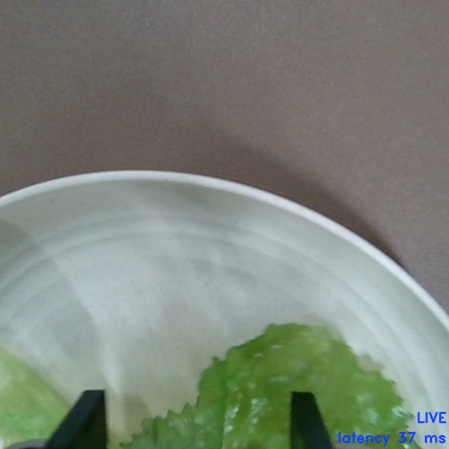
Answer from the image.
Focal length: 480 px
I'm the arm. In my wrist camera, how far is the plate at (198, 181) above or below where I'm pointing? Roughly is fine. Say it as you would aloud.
up eight centimetres
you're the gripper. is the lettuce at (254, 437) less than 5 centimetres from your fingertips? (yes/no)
yes
